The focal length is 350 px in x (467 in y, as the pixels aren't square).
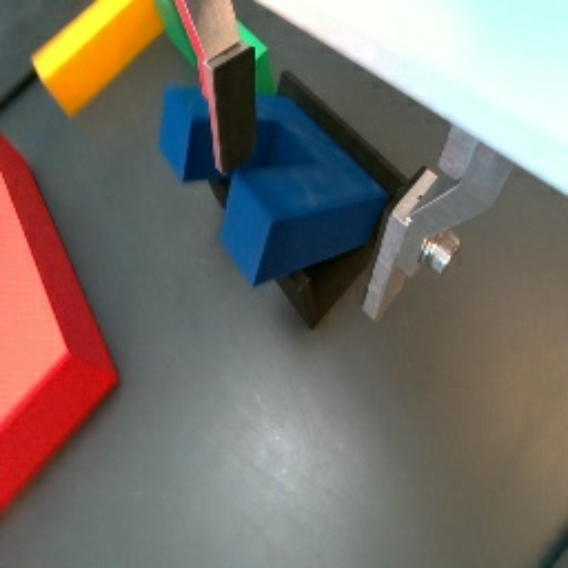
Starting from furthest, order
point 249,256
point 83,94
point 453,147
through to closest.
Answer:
point 83,94 → point 249,256 → point 453,147

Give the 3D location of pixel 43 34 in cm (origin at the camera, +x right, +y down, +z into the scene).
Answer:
(-26.4, -21.4, 38.9)

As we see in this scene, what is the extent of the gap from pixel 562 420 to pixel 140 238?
297 mm

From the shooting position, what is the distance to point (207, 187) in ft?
0.950

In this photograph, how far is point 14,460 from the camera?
21.6cm

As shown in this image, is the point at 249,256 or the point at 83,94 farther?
the point at 83,94

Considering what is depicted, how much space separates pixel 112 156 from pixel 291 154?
19.9 centimetres

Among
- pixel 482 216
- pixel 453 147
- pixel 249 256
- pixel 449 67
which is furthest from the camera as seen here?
pixel 482 216

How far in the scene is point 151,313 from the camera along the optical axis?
0.261 metres

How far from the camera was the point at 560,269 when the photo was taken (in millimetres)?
209

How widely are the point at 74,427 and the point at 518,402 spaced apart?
0.279 m

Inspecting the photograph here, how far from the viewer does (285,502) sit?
7.89 inches

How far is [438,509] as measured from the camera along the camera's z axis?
0.183m

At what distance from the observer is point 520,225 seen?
0.733 ft

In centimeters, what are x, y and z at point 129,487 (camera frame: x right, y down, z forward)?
(-9.5, 9.7, 22.2)

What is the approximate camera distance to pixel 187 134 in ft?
0.616

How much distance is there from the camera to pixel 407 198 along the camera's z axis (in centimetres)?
10.9

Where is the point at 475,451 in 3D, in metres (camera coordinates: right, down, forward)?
(0.109, 0.068, 0.188)

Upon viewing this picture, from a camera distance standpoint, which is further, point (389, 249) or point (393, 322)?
point (393, 322)

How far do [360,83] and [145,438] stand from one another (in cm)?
26.5

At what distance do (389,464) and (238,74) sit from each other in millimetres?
172

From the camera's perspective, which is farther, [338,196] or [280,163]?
[280,163]

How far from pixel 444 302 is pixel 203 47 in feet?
0.577
